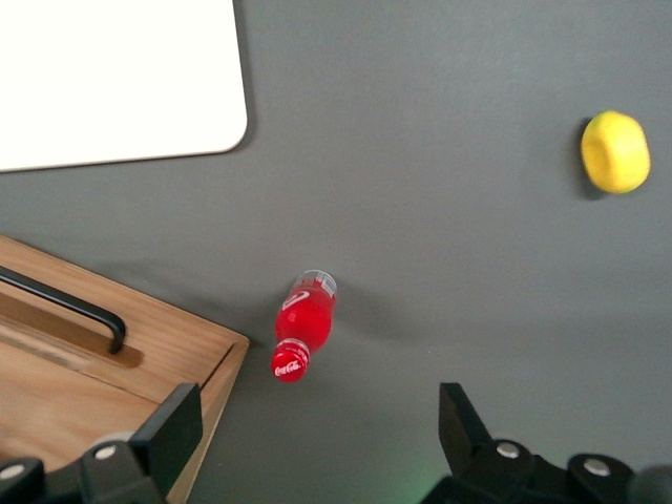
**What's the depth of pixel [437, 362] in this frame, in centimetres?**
51.1 cm

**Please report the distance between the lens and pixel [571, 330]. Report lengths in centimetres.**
49.9 cm

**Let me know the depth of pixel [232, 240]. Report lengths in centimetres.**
47.8 cm

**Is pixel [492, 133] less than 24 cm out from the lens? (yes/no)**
no

